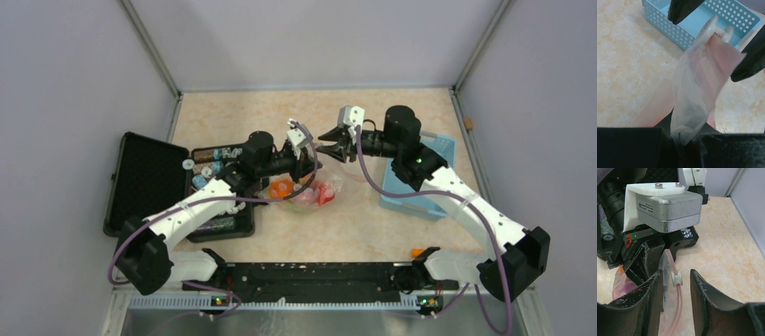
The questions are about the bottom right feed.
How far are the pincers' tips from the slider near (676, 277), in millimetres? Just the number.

12

